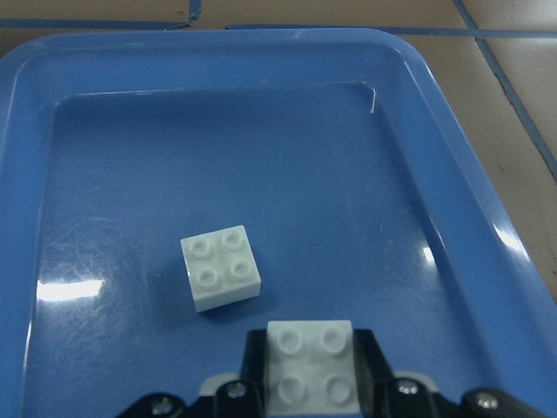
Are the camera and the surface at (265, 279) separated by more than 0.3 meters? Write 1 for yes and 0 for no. 0
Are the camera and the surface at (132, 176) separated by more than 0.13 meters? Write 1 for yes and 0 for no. 1
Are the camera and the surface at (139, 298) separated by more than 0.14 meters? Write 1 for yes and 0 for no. 1
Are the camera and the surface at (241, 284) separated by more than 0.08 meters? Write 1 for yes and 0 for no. 1
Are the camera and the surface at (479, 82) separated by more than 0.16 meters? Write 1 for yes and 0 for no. 1
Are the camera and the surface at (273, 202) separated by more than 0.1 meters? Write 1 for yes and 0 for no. 1
